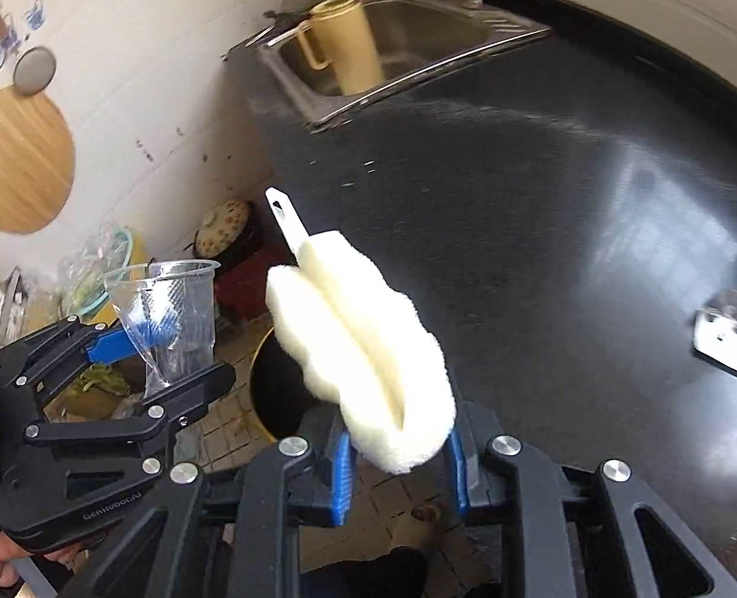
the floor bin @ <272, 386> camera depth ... 644 mm
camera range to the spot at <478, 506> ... 62 mm
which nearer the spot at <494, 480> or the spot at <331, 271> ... the spot at <494, 480>
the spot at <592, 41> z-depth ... 358 mm
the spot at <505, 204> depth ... 276 mm
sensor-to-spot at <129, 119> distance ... 799 mm
